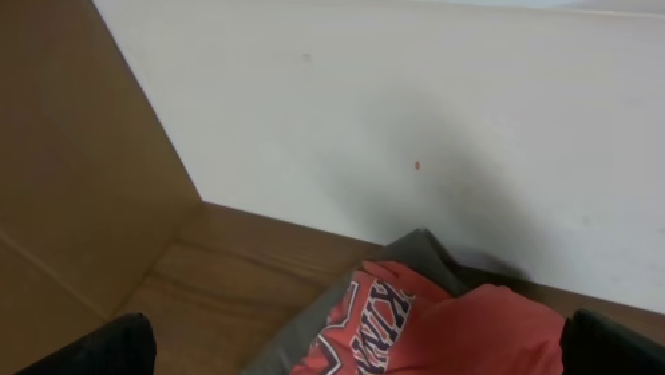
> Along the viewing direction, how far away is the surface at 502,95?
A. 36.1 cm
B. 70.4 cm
A
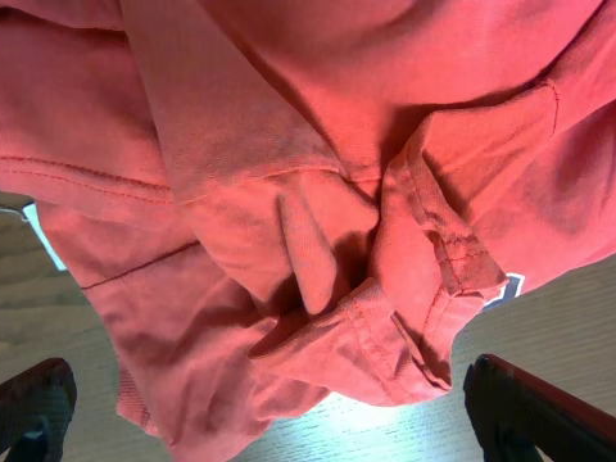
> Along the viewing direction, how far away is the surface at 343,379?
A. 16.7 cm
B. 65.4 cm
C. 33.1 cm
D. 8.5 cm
A
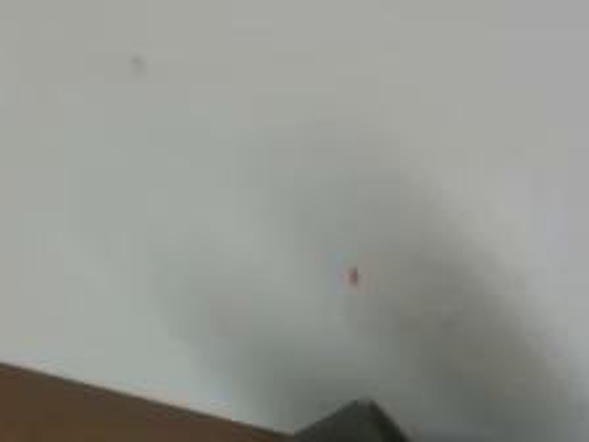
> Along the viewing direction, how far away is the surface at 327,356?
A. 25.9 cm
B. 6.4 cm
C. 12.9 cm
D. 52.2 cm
D
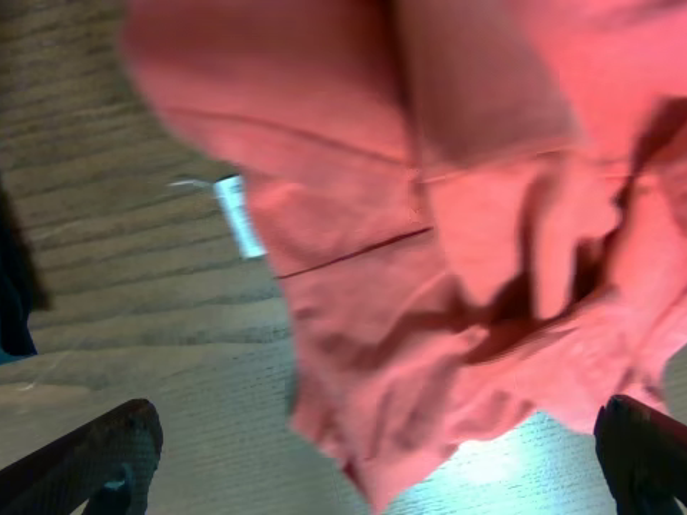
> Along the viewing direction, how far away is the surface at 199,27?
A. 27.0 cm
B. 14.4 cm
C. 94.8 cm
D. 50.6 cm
B
